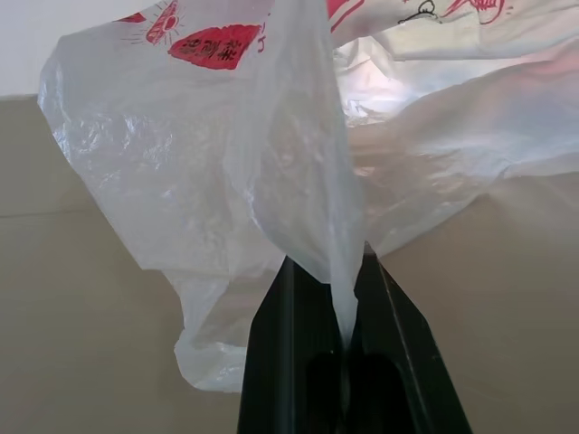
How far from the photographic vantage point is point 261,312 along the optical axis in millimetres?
65

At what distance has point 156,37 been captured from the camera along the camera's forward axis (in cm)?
16.2

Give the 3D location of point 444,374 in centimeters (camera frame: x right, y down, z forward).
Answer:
(2.5, 2.6, 5.8)

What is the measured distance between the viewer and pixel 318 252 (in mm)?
69

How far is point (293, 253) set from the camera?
0.236ft

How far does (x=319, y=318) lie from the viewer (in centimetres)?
6.2

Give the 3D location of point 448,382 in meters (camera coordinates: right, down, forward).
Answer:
(0.026, 0.027, 0.057)

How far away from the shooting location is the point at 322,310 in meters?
0.063

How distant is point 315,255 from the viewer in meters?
0.070

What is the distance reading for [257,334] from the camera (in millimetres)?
62

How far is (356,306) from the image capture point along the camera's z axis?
6.3 centimetres
